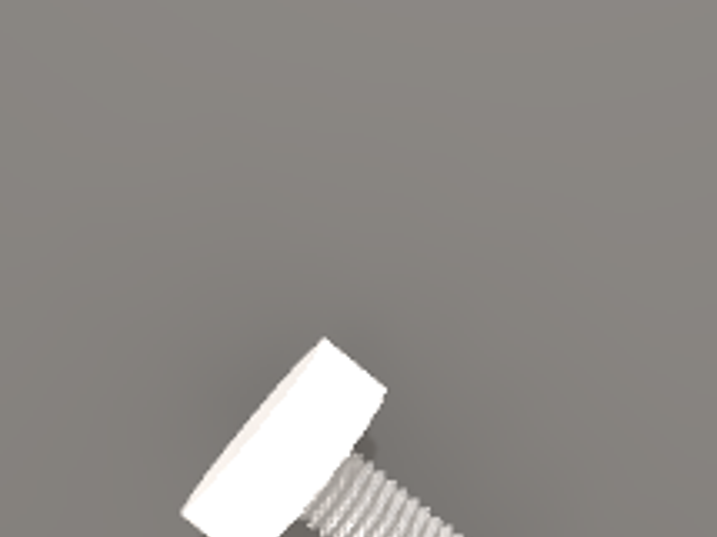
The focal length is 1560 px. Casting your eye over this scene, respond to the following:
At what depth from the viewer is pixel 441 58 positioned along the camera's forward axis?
0.698 ft

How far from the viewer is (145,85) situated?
21.5 cm

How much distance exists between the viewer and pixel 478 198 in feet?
0.706

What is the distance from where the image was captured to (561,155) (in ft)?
0.701

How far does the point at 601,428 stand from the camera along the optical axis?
219mm

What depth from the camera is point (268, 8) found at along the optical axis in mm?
213

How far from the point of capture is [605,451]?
0.219 m

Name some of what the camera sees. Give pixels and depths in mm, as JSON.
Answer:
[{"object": "bolt", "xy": [361, 511], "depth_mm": 203}]

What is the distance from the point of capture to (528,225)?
0.707ft
